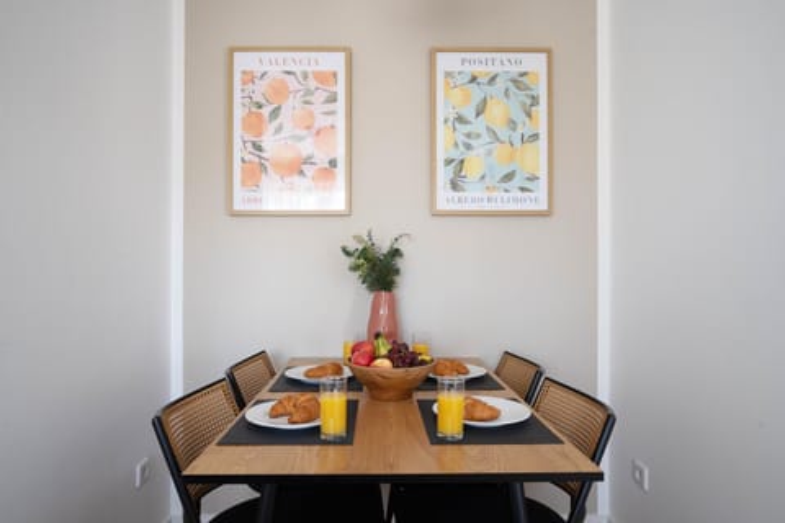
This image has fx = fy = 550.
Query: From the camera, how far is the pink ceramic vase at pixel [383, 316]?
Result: 79.0 inches
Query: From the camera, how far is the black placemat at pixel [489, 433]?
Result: 49.2 inches
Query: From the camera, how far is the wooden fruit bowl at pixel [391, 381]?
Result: 56.7 inches
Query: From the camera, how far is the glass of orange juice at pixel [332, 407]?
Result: 47.8 inches
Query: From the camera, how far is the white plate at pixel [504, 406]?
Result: 56.2 inches
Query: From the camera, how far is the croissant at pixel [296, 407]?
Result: 50.7 inches
